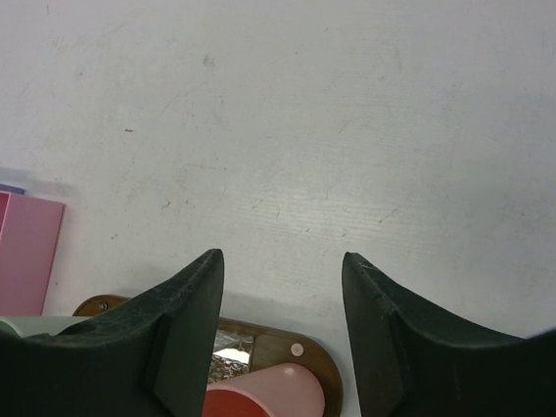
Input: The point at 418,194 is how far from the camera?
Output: 35.1 cm
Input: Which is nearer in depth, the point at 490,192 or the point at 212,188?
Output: the point at 490,192
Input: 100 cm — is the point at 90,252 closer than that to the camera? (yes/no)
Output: yes
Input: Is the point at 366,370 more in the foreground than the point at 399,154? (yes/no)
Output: yes
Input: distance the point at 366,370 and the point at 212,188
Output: 34.2 cm
